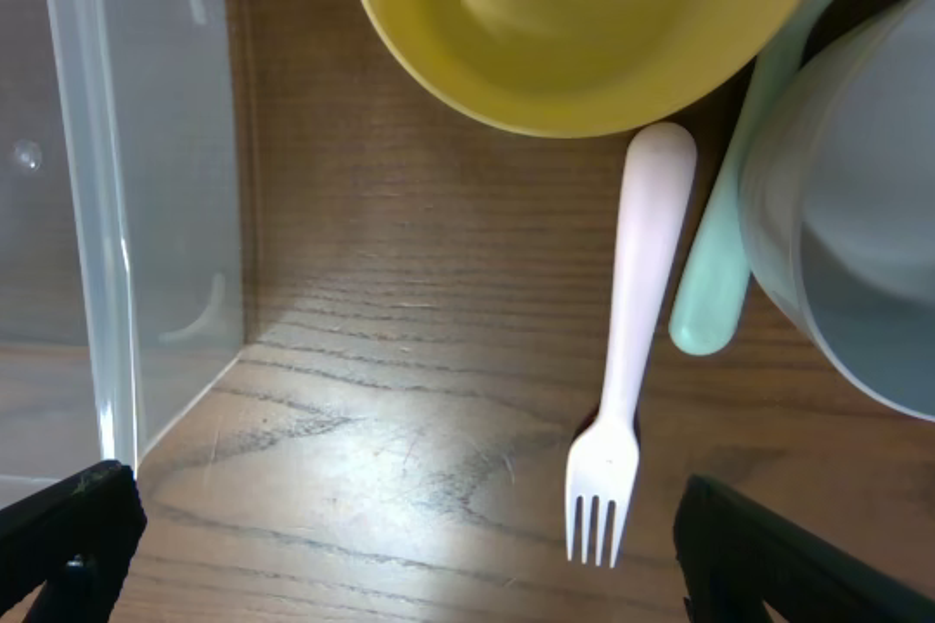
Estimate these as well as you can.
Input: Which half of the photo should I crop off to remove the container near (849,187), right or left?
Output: right
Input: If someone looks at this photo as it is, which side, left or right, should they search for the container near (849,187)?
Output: right
